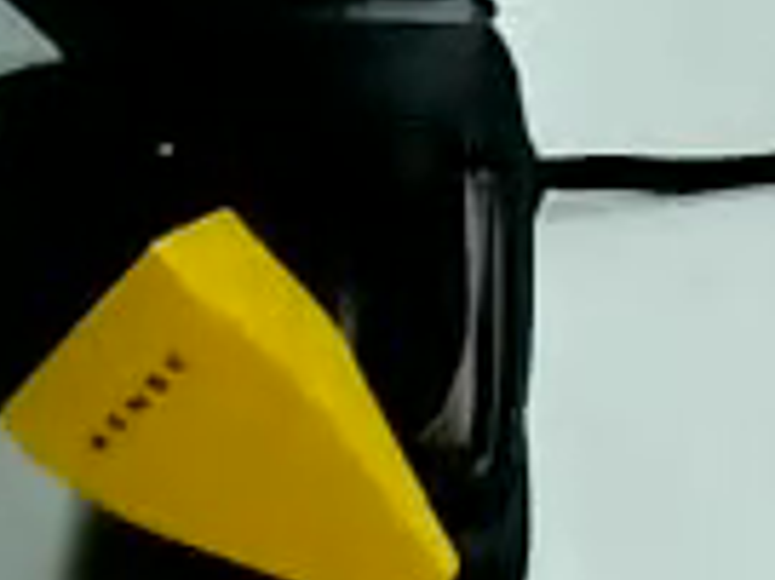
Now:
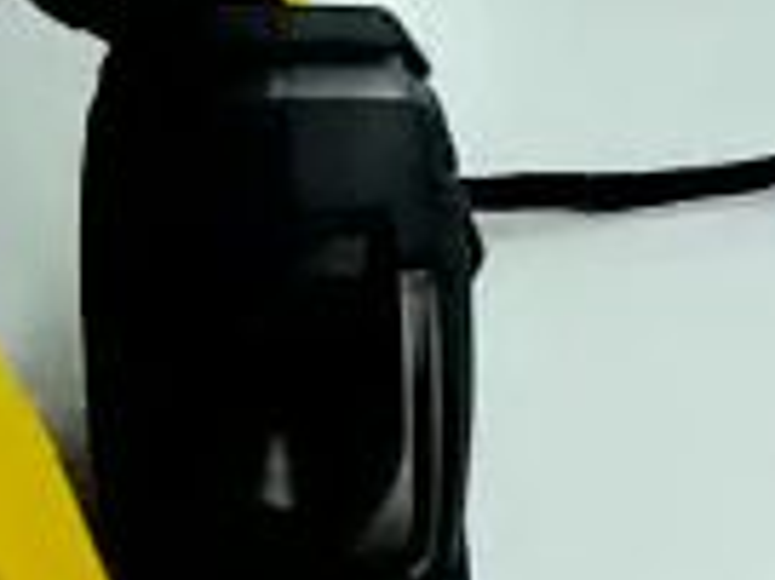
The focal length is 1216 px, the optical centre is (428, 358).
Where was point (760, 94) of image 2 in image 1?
out of view
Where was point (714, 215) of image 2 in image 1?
out of view
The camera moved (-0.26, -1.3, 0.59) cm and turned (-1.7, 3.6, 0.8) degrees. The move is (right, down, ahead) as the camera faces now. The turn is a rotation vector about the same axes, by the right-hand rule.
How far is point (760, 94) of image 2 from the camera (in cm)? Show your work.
Match in image 1: out of view, so can't triangulate
Depth by eye ≈ 33.7 cm
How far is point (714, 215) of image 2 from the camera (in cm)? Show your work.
Match in image 1: out of view, so can't triangulate
Depth by eye ≈ 28.0 cm
